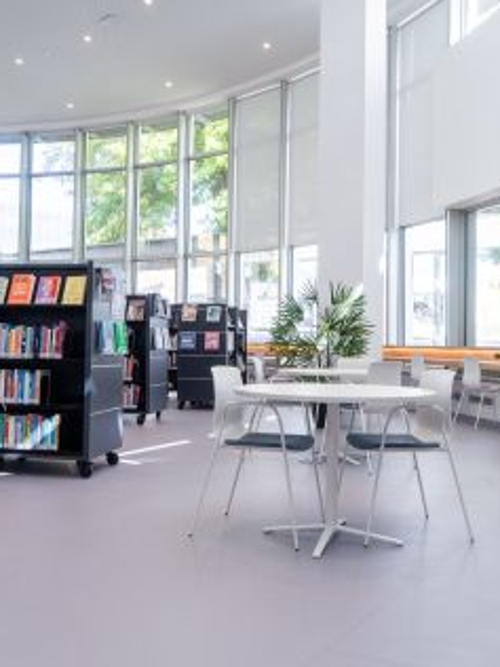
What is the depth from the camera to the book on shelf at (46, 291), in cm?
564.6
